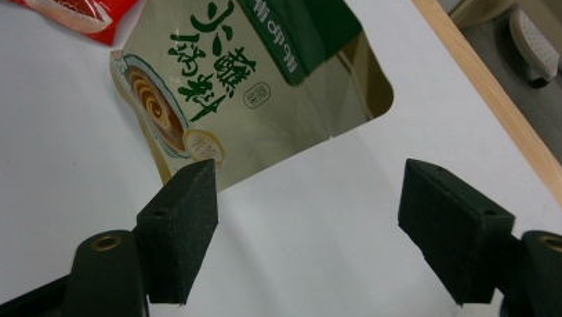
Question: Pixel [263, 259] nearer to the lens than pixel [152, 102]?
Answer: No.

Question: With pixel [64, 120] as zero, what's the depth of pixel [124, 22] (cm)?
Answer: 4.3

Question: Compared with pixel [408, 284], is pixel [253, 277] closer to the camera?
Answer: Yes.

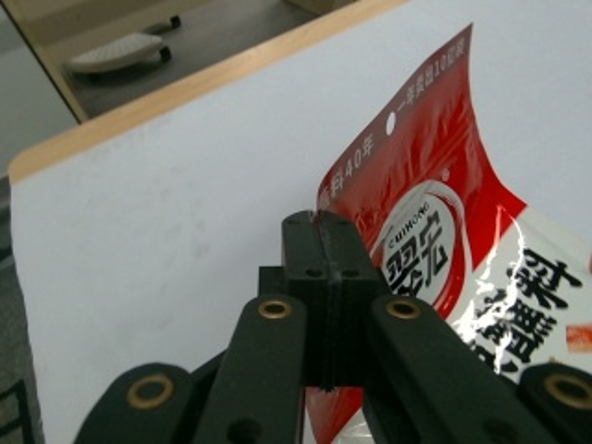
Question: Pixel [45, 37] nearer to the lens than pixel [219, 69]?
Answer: No.

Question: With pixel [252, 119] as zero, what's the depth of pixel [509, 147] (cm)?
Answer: -6.6

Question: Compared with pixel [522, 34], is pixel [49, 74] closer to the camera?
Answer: No.

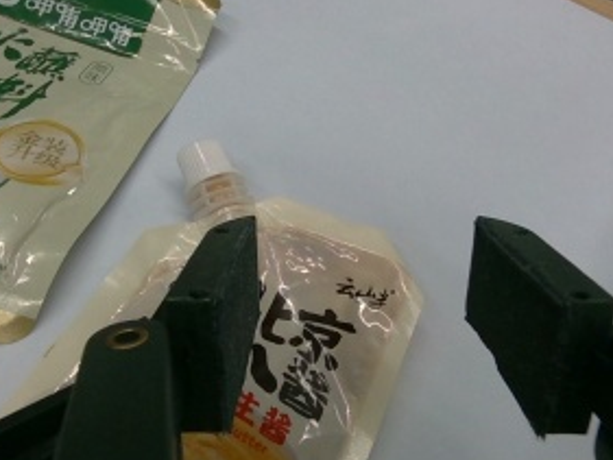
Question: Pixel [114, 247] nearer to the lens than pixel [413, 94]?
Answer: Yes.

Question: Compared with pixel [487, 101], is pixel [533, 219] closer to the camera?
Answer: Yes.

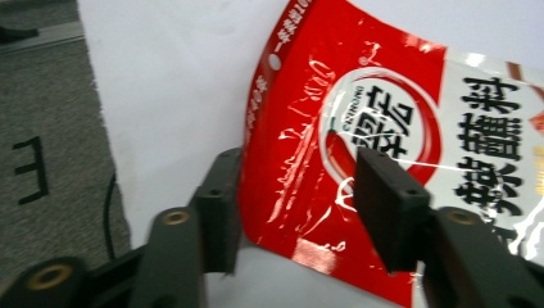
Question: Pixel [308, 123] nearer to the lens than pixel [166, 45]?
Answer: Yes.

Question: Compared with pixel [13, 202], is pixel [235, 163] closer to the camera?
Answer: Yes.

